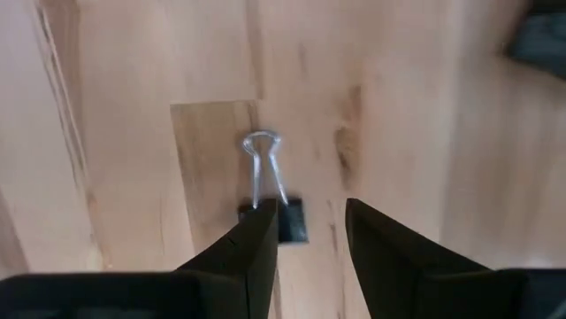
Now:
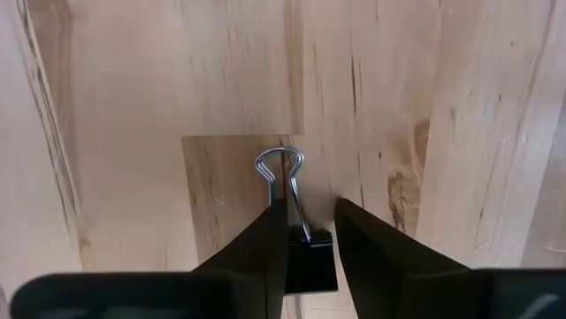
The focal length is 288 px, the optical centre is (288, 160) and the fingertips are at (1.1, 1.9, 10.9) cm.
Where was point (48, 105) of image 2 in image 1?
[60, 83]
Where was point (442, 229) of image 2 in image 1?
[380, 169]
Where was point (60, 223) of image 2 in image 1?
[70, 182]
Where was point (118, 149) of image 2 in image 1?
[118, 117]
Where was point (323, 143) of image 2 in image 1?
[282, 105]
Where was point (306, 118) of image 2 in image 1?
[268, 87]
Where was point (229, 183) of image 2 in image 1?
[209, 141]
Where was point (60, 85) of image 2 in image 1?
[70, 67]
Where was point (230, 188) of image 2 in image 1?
[210, 145]
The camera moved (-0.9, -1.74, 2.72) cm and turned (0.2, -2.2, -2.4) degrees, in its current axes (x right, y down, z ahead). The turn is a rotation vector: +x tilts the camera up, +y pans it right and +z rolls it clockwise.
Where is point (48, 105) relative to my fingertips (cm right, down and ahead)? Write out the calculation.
Match in image 1: (60, 83)
Lens distortion: small
Without the rotation = (60, 83) rotated by (-0.2, 2.2, 2.4) degrees = (81, 77)
Shift in x = 81 - 48 = 33 px
Pixels from centre = 81 - 288 = -207 px
Depth = (focal length * move right - pixels from centre * move ahead) / shift = (288 * (-0.9) - (-207) * 2.72) / 33 = (-259.2 - (-563.04)) / 33 = 303.84 / 33 = 9.2 cm
Right of the camera = (x - centre x) * depth / focal length = (48 - 288) * 9.2 / 288 = -7.7 cm
Down from the camera = (y - centre y) * depth / focal length = (105 - 160) * 9.2 / 288 = -1.8 cm
From the fingertips = (right, down, depth) - fingertips = (-7.7, -1.8, 9.2) - (1.1, 1.9, 10.9) = (-8.8, -3.7, -1.7) cm
Between the fingers? no
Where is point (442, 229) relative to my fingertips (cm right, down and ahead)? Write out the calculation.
Match in image 1: (380, 169)
Lens distortion: small
Without the rotation = (380, 169) rotated by (-0.2, 2.2, 2.4) degrees = (392, 174)
Shift in y = 174 - 229 = -55 px
Pixels from centre = 174 - 160 = 14 px
Depth = (focal length * move down - pixels from centre * move ahead) / shift = (288 * (-1.74) - 14 * 2.72) / (-55) = (-501.12 - 38.08) / (-55) = -539.2 / (-55) = 9.8 cm
Right of the camera = (x - centre x) * depth / focal length = (442 - 288) * 9.8 / 288 = 5.2 cm
Down from the camera = (y - centre y) * depth / focal length = (229 - 160) * 9.8 / 288 = 2.3 cm
From the fingertips = (right, down, depth) - fingertips = (5.2, 2.3, 9.8) - (1.1, 1.9, 10.9) = (4.1, 0.4, -1.1) cm
Between the fingers? maybe
